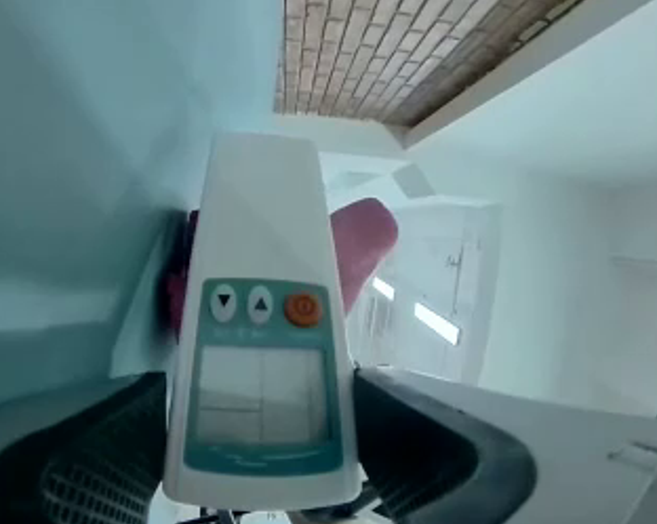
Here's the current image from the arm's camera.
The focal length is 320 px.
> In this picture, how far from the camera is the remote located at 255,320? Tell me briefly.
The camera sees the remote located at 255,320 at a depth of 95 mm.
> From this vantage point, how far off is pixel 213,213? Tell me briefly.
From where the picture was taken, pixel 213,213 is about 101 mm away.
> Say the depth of the orange button located at 300,308. Tell me briefly.
The orange button located at 300,308 appears at a camera distance of 99 mm.
> How far from the camera would you say pixel 285,436 is? Tell me briefly.
From the lens, pixel 285,436 is about 84 mm away.
> I need to know if pixel 476,194 is closer than 1000 mm to the camera.
no
> between pixel 493,62 and pixel 295,331 which is further from camera
Tell me briefly.
Comparing pixel 295,331 and pixel 493,62, the more distant object is pixel 493,62.
